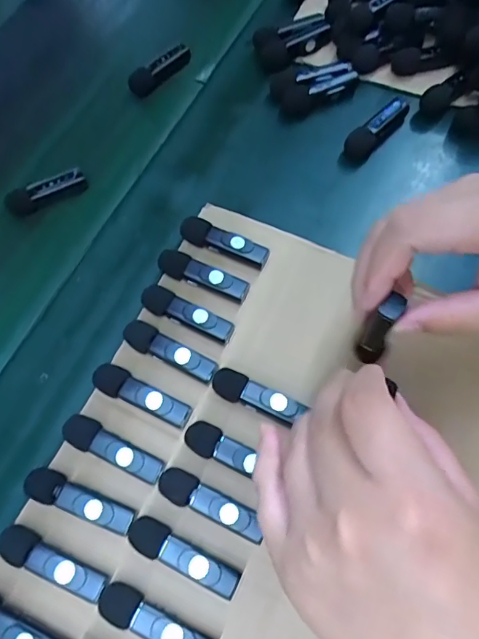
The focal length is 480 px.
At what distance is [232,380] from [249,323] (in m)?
0.049

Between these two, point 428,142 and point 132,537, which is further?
point 428,142

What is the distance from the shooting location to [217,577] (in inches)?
10.08

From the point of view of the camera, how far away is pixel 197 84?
439mm

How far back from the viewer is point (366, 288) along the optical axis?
0.234 m

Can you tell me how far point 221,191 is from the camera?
0.370 metres

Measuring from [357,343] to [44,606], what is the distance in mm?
229

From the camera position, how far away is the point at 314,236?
354 mm

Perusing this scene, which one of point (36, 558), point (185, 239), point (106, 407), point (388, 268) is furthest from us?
point (185, 239)

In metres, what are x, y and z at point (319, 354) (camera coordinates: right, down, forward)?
(0.054, 0.024, 0.321)

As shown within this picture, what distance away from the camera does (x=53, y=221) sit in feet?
1.274

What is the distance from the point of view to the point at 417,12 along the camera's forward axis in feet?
1.288

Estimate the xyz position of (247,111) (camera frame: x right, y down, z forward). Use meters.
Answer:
(0.007, -0.174, 0.403)

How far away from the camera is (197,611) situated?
263 millimetres

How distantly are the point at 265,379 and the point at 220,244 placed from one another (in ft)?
0.321

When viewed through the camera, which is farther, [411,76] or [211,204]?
[411,76]

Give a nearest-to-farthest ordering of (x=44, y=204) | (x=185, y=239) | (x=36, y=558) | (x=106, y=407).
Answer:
(x=36, y=558), (x=106, y=407), (x=185, y=239), (x=44, y=204)

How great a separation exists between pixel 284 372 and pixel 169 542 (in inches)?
4.91

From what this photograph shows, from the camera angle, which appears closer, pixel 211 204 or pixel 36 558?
pixel 36 558

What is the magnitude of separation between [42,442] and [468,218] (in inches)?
11.05

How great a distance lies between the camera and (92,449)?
0.287 m

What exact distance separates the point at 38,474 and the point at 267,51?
377 millimetres

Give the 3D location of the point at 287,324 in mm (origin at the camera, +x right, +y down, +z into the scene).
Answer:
(33, 4, 331)
